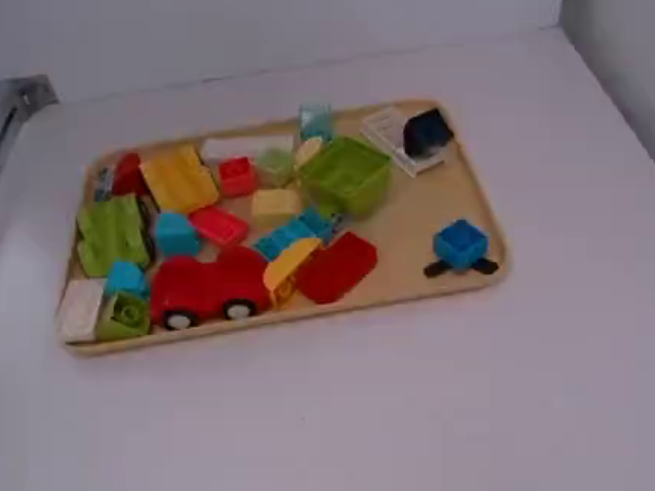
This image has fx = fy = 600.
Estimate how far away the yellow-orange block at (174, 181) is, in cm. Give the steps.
Physical size ≈ 5.9 cm
Edge pixels: (150, 191), (208, 169)
Size in the image = √((208 − 150)² + (191 − 169)²) = 62 px
Distance from the camera = focal length × physical size / size in the image = 600 × 5.9 / 62 = 57.1 cm
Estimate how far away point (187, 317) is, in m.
0.466
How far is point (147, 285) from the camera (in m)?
0.489
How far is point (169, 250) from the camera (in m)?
0.525
